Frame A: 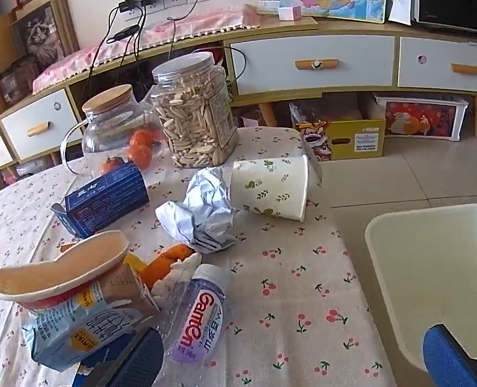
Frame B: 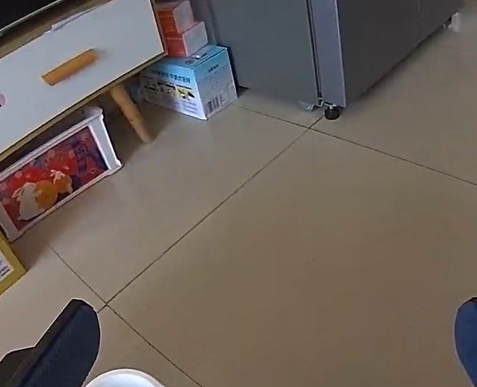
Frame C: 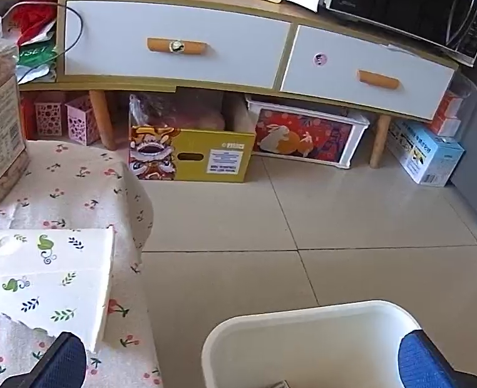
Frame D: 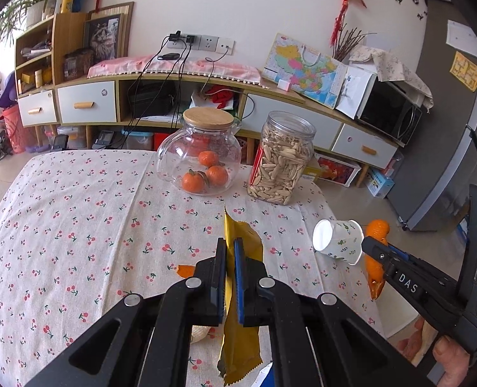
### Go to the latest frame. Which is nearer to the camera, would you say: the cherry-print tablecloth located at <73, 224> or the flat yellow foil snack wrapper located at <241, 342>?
The flat yellow foil snack wrapper

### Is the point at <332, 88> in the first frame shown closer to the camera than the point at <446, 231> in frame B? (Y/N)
N

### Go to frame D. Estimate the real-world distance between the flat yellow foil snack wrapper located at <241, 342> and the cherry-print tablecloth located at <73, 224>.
29.7 cm

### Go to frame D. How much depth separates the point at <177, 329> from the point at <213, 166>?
27.7 cm

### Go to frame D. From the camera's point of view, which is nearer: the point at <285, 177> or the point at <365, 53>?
The point at <285, 177>

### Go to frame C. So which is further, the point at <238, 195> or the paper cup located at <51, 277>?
The point at <238, 195>

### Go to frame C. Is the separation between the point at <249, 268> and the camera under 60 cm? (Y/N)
N

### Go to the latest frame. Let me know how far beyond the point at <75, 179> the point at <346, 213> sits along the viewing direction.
64.3 cm

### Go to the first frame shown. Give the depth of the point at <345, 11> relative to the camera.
88.9 cm

